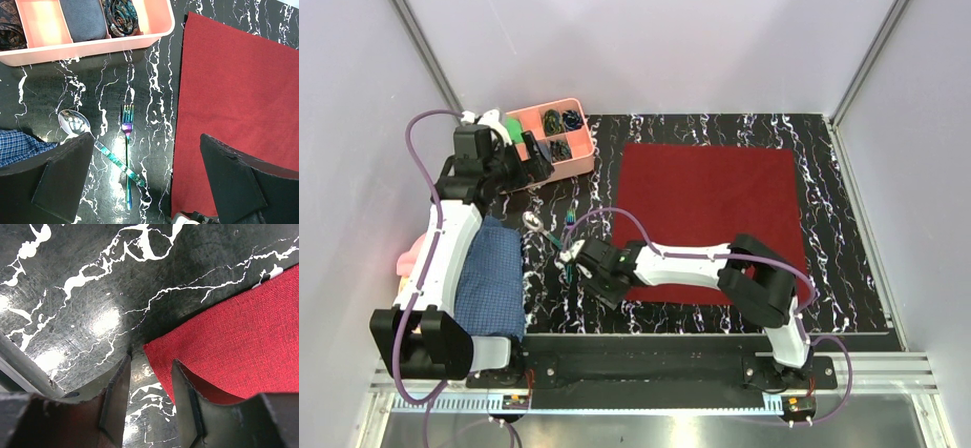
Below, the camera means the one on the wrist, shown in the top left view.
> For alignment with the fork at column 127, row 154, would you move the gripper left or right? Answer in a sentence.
The answer is left.
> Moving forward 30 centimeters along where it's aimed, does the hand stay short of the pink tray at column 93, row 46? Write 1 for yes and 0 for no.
0
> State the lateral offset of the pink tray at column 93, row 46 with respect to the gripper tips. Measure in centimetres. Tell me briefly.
Estimate: 9.3 centimeters left.
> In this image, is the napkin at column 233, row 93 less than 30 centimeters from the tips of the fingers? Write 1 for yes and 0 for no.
0
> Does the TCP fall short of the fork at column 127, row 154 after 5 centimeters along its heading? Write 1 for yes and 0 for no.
1
